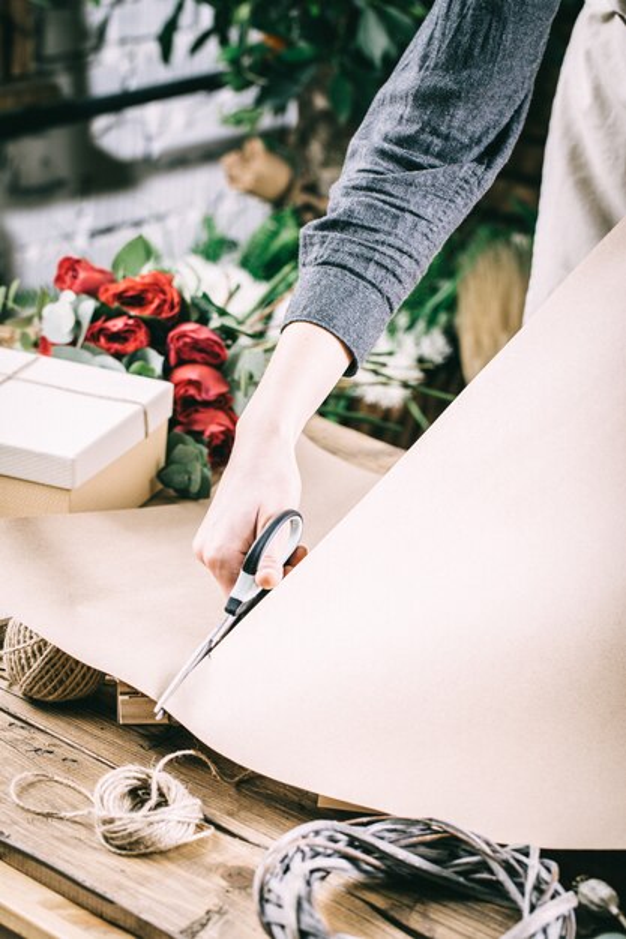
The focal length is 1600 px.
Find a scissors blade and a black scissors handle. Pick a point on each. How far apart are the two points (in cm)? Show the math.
Scissors blade: pixel (194, 662), depth ≈ 117.4 cm
Black scissors handle: pixel (257, 554), depth ≈ 115.9 cm
Offset in the image plane ≈ 9.3 cm
Depth offset = 117.4 − 115.9 = 1.5 cm
Distance = √(offset in the image plane² + depth offset²) = √(9.3² + 1.5²) = 9.4 cm
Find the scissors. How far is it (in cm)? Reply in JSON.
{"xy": [239, 596], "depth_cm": 117.8}
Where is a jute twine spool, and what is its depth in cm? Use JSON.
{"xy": [132, 807], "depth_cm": 111.7}
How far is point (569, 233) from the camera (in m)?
1.472
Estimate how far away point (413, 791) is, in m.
1.103
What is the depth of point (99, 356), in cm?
158.4
